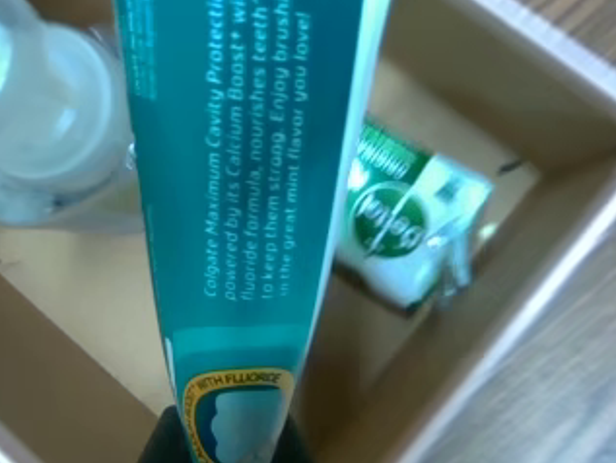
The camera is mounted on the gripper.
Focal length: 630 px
In camera coordinates, the point at (570, 310) has a depth of 26.6 centimeters.
The point at (39, 209) has a depth from the camera of 17.2 centimeters.
Of the two, the point at (115, 265) and the point at (560, 277), the farther is the point at (115, 265).
The point at (88, 378) is at a depth of 25.2 centimeters.
Between the point at (10, 150) and the point at (502, 401), the lens is nearest to the point at (10, 150).
Going straight from the point at (570, 310) to the point at (560, 277) covers 10.7 centimeters.
